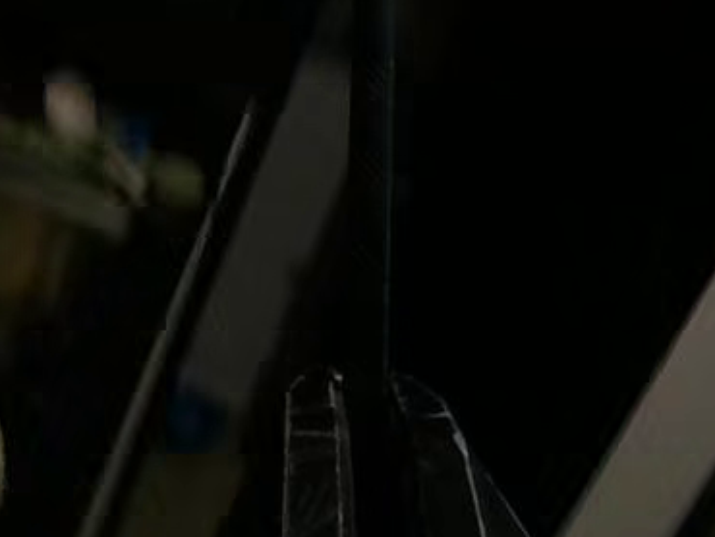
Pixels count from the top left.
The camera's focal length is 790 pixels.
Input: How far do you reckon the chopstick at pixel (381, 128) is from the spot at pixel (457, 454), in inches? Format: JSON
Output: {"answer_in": 1.5}
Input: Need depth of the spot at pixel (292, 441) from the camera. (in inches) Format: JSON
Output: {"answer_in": 3.3}
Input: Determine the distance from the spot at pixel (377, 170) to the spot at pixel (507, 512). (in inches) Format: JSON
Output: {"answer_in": 1.6}
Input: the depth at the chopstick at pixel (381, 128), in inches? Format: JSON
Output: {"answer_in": 3.7}
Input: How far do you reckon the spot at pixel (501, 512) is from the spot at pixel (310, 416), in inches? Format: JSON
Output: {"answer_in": 0.9}
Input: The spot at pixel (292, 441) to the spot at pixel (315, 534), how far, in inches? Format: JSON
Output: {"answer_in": 0.5}
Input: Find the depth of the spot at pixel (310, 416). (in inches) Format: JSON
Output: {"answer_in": 3.4}
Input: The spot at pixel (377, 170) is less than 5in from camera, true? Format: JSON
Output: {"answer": true}
